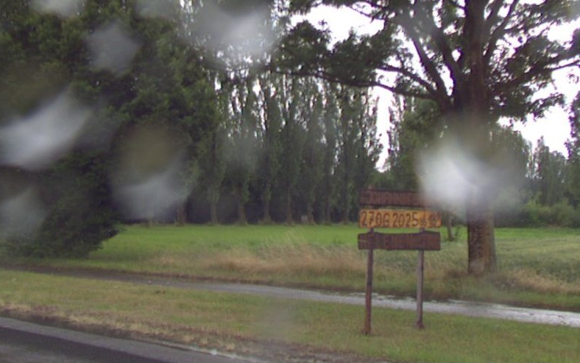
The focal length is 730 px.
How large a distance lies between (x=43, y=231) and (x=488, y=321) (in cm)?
1487

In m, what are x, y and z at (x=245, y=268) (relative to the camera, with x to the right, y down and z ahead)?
(-1.15, 2.12, 18.37)

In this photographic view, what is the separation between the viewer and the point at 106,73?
773 inches

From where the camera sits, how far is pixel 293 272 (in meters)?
17.5

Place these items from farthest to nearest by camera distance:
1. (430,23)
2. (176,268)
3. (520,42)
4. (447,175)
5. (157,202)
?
(447,175)
(157,202)
(176,268)
(520,42)
(430,23)

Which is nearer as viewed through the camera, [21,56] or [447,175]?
[21,56]

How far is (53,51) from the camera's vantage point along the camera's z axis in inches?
771

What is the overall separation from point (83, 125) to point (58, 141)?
3.78 feet

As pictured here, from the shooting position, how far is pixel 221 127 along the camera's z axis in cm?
2319

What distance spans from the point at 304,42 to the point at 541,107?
6520 millimetres

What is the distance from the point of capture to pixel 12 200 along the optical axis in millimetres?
23048

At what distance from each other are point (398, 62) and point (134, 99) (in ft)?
24.7

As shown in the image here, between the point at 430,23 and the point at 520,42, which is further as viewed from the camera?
the point at 520,42

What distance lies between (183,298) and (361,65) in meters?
6.79

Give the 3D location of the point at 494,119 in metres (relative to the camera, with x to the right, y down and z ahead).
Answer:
(4.30, -1.28, 16.25)

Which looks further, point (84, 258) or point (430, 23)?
point (84, 258)

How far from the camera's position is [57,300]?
11788mm

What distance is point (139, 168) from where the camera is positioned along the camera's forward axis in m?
20.3

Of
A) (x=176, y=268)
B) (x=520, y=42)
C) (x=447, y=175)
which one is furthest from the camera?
(x=447, y=175)

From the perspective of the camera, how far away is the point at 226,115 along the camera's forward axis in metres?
22.9

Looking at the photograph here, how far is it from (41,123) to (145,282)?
6769mm

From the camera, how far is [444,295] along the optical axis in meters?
14.4

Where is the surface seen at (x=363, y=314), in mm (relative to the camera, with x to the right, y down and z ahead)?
(1047, 1881, 10894)
